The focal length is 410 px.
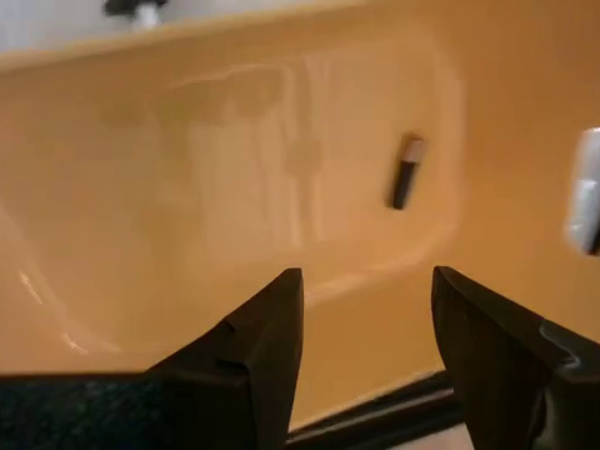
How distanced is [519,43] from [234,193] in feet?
0.500

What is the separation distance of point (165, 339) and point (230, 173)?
4.23 inches

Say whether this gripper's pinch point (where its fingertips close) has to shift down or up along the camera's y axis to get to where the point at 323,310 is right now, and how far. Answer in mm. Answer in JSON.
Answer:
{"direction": "down", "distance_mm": 35}

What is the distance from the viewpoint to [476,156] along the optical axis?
22.6 centimetres

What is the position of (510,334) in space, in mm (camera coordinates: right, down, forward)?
(36, 19, 67)

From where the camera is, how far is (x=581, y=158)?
0.164 m

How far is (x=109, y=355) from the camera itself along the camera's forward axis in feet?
0.773

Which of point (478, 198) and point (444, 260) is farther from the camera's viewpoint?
point (444, 260)

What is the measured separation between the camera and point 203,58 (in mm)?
183

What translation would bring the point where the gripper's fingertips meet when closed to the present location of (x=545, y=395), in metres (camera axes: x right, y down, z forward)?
(0.017, 0.007, -0.050)

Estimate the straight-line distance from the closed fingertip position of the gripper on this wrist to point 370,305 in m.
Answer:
0.153

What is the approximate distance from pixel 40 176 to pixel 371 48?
16.6cm

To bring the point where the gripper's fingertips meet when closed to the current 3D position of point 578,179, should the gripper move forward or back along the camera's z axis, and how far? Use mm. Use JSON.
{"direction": "forward", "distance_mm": 61}

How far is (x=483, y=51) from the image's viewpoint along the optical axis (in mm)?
194

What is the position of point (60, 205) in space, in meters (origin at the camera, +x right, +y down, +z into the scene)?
(-0.110, -0.009, 0.197)

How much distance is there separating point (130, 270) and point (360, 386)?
135mm

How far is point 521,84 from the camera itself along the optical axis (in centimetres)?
18.0

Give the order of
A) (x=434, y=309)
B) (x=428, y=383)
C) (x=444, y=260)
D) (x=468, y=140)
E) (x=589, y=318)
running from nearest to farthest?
(x=434, y=309) < (x=589, y=318) < (x=468, y=140) < (x=444, y=260) < (x=428, y=383)

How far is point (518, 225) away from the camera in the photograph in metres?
0.211

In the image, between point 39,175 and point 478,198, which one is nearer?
point 39,175

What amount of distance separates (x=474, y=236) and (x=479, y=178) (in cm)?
3.8

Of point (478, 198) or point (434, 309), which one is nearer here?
point (434, 309)

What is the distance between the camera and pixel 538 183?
0.628ft

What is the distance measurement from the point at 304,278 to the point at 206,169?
0.293 feet

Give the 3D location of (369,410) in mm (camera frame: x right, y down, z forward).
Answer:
(57, 150, 325)

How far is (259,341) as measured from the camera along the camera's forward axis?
0.220 ft

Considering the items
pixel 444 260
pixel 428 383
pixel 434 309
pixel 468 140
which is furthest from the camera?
pixel 428 383
